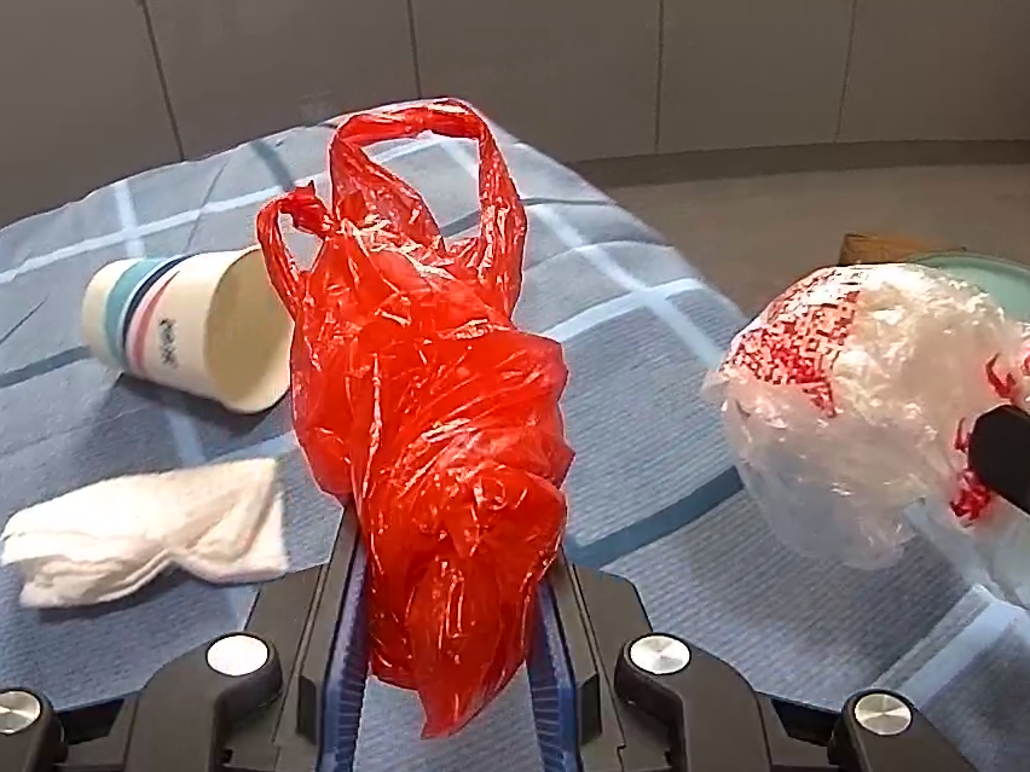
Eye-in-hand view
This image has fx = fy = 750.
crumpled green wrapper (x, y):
Not in this picture
paper cup visible:
Yes
the crumpled red plastic bag camera range:
11.2 cm
